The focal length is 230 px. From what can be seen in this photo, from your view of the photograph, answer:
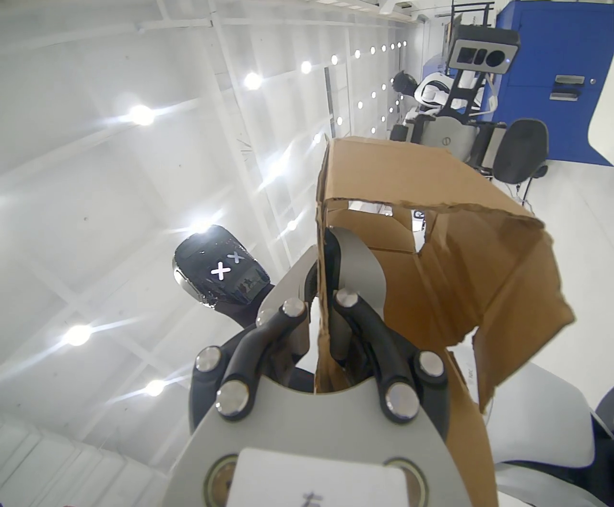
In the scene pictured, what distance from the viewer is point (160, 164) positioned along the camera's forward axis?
133.11 inches

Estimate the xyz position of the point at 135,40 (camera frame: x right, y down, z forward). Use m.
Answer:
(-2.452, -2.788, 2.824)

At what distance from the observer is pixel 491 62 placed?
0.752ft

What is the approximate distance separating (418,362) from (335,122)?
22.630ft

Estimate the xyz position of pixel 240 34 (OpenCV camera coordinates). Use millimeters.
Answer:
(-1305, -3686, 3835)

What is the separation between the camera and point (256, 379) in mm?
65

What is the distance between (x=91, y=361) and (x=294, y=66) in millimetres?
6512

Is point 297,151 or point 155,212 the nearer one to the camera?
point 155,212

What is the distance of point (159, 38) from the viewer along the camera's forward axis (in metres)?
3.02

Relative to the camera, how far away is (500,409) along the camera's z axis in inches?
14.28

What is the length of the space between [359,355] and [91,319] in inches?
180.24

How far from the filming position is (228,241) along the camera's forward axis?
0.55 metres

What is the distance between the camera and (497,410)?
0.36m

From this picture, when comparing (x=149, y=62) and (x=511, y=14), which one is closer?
(x=511, y=14)

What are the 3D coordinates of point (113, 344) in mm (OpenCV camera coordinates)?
(-3127, 1558, 3362)

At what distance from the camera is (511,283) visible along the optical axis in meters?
0.09

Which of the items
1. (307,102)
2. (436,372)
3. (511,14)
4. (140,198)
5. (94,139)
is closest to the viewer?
(436,372)

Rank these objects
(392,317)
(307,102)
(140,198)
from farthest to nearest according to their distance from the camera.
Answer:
(307,102) → (140,198) → (392,317)

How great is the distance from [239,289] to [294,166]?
17.297ft

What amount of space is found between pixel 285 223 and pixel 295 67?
3.38m

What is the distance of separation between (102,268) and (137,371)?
5.885ft

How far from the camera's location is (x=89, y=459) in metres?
3.12

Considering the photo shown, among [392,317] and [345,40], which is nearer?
[392,317]
